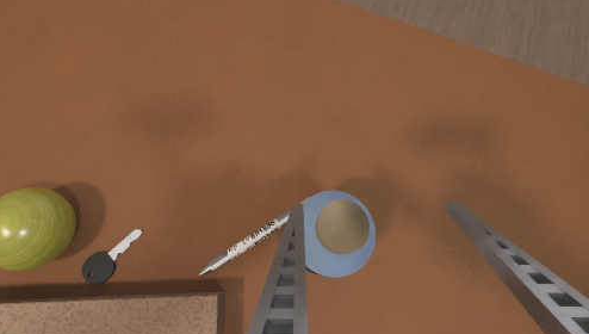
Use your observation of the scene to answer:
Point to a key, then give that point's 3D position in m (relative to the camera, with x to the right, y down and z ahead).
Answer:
(106, 261), at (-0.162, 0.079, 0.316)

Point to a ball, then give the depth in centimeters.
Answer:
(25, 229), 26.5 centimeters

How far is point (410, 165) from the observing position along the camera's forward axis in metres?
0.351

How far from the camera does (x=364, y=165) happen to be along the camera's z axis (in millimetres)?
350

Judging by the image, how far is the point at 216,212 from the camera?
0.333 meters

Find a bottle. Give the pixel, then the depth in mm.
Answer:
(336, 234), 206 mm

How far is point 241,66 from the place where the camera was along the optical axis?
372 millimetres

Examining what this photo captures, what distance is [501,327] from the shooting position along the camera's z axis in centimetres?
31.8

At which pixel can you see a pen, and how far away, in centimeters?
[247, 243], 31.8 centimeters
